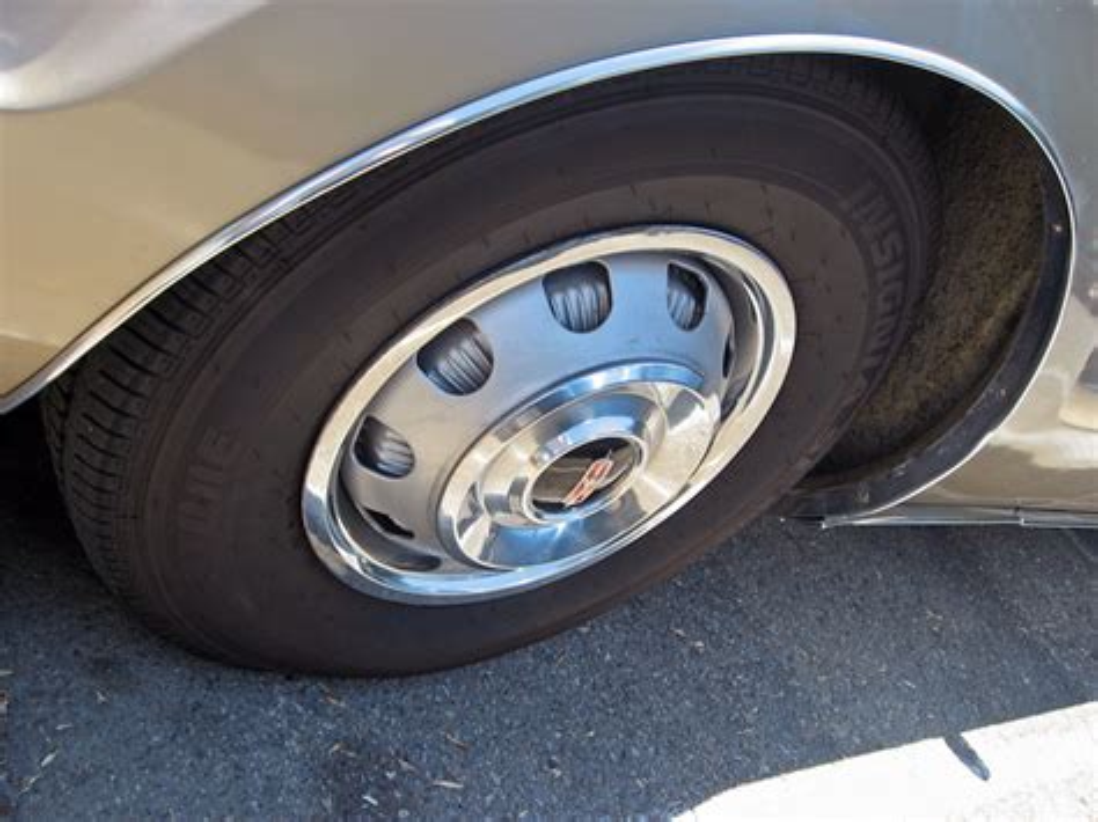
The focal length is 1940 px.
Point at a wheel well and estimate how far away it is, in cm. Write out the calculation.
Position in the image: (948, 316)
Edge pixels: (177, 260), (1052, 302)
Span in pixels = √((1052 - 177)² + (302 - 260)²) = 876 px
Real span ≈ 72.3 cm
Distance = focal length × real span / span in pixels = 1940 × 72.3 / 876 = 160.1 cm
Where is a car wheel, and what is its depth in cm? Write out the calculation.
Position in the image: (506, 371)
Edge pixels: (96, 559), (930, 177)
Span in pixels = √((930 - 96)² + (559 - 177)²) = 917 px
Real span ≈ 67.4 cm
Distance = focal length × real span / span in pixels = 1940 × 67.4 / 917 = 142.6 cm
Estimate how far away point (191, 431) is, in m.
1.336
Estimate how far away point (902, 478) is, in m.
1.723
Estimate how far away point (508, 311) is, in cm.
139.1
